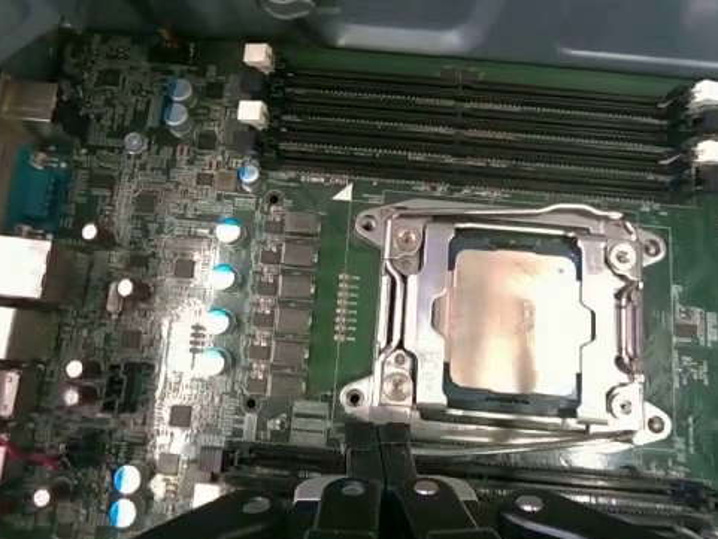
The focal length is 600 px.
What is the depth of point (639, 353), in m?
0.183
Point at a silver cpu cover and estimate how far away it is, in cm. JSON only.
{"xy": [512, 308], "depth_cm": 18.3}
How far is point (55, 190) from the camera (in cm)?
19.5
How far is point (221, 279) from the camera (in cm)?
18.4
